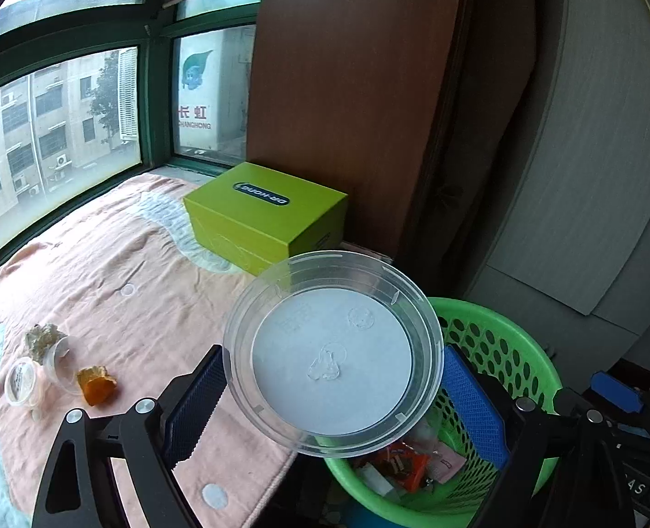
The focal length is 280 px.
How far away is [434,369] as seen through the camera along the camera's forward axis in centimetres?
11.4

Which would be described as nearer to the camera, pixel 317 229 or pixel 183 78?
pixel 317 229

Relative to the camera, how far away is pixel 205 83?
79.3 centimetres

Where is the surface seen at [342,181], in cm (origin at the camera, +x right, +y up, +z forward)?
(2.7, 12.5, 41.9)

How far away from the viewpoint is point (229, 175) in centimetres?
42.4

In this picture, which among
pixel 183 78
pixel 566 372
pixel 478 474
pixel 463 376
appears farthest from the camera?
pixel 183 78

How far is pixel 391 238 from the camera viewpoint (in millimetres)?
433

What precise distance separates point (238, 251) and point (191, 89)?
85.5cm

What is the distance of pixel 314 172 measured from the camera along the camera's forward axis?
43.0 cm

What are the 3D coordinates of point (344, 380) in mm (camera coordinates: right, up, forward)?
(9, -51, 117)

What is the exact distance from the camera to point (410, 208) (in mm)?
396

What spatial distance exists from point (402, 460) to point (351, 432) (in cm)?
29.8

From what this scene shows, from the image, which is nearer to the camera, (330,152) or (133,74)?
(330,152)

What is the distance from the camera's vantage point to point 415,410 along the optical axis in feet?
0.350

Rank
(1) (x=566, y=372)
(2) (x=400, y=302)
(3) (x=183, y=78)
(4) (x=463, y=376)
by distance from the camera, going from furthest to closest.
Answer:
(3) (x=183, y=78), (1) (x=566, y=372), (2) (x=400, y=302), (4) (x=463, y=376)

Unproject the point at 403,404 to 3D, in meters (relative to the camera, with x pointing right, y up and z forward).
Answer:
(0.034, -0.062, 0.110)

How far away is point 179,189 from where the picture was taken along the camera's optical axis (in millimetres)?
591

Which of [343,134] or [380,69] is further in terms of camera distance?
[343,134]

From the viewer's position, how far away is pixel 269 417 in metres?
0.109

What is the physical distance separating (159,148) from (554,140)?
1011 millimetres

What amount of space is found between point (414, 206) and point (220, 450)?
0.395m

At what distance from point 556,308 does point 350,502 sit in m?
0.673

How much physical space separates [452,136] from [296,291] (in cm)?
61.7
